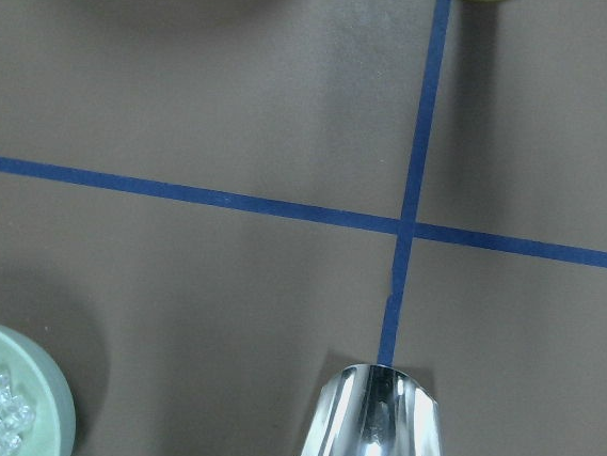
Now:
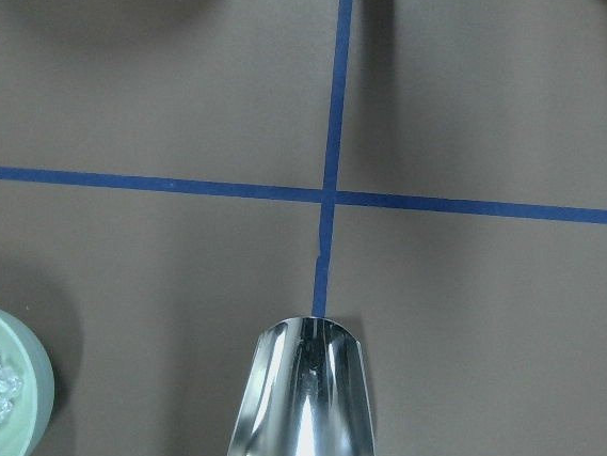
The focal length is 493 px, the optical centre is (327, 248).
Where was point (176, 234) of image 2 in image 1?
[227, 257]
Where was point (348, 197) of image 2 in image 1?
[429, 230]
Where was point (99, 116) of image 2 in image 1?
[147, 113]
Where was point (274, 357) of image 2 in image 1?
[339, 407]
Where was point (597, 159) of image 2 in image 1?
out of view
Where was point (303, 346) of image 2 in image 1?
[370, 398]
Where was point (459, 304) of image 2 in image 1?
[546, 364]
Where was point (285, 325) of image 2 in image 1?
[353, 371]
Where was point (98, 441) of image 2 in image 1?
out of view
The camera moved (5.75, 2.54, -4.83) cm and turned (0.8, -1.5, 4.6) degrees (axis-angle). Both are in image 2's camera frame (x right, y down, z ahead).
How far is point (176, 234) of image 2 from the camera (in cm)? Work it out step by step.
In image 1: (227, 257)
Lens distortion: small
With the camera's turn undone = (227, 257) rotated by (-0.8, 1.5, -4.6) degrees = (242, 271)
Shift in x = 242 − 176 = 66 px
Pixels from centre = 242 − 327 = -85 px
Depth = (focal length × move right − pixels from centre × move ahead) / shift = (493 × 5.75 − (-85) × (-4.83)) / 66 = (2834.75 − 410.55) / 66 = 2424.2 / 66 = 36.7 cm
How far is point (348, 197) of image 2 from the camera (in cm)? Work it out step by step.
In image 1: (429, 230)
Lens distortion: small
With the camera's turn undone = (429, 230) rotated by (-0.8, 1.5, -4.6) degrees = (441, 228)
Shift in x = 441 − 348 = 93 px
Pixels from centre = 441 − 327 = 114 px
Depth = (focal length × move right − pixels from centre × move ahead) / shift = (493 × 5.75 − 114 × (-4.83)) / 93 = (2834.75 − (-550.62)) / 93 = 3385.37 / 93 = 36.4 cm
